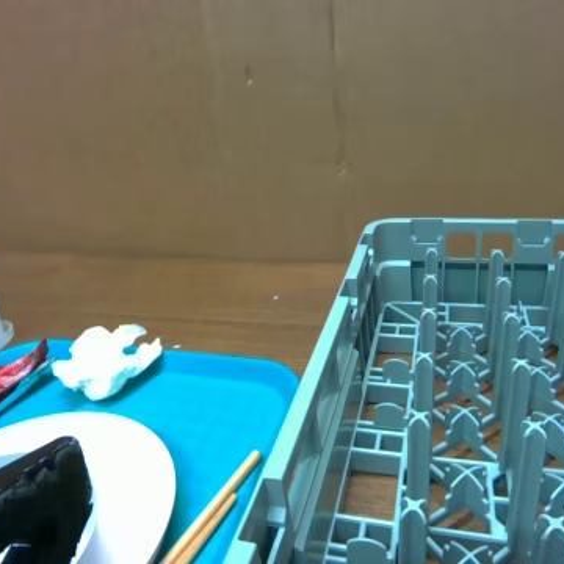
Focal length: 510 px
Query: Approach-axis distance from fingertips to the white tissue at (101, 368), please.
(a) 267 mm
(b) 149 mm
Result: a
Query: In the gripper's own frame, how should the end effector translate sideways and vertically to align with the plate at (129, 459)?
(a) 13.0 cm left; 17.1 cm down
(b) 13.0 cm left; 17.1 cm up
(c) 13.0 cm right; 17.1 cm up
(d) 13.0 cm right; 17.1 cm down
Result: a
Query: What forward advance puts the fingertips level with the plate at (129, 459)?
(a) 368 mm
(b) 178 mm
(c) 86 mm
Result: b
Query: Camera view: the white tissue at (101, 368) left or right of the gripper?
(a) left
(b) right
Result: a
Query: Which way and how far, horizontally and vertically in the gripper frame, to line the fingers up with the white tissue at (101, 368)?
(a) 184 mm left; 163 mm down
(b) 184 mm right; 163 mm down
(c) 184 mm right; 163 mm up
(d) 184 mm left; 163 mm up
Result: a
